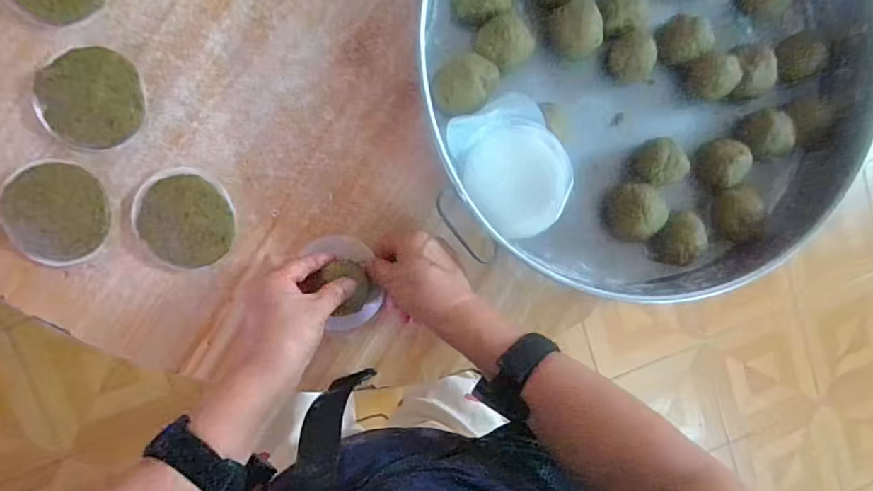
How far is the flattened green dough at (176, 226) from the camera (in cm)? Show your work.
Endpoints: (130, 218), (236, 219)
Actual span ≈ 9.5 cm
Apparent span = √((236 - 130)² + (219 - 218)²) = 106 px
Focal length ≈ 510 px
Distance = focal length × actual span / apparent span = 510 × 9.5 / 106 = 45.7 cm
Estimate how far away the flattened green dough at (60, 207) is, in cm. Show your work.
Endpoints: (0, 213), (111, 213)
Actual span ≈ 10.0 cm
Apparent span = 111 - 0 = 111 px
Distance = focal length × actual span / apparent span = 510 × 10.0 / 111 = 45.9 cm
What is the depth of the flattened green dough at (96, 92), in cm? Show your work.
Endpoints: (32, 98), (145, 98)
Actual span ≈ 9.6 cm
Apparent span = 145 - 32 = 113 px
Distance = focal length × actual span / apparent span = 510 × 9.6 / 113 = 43.3 cm
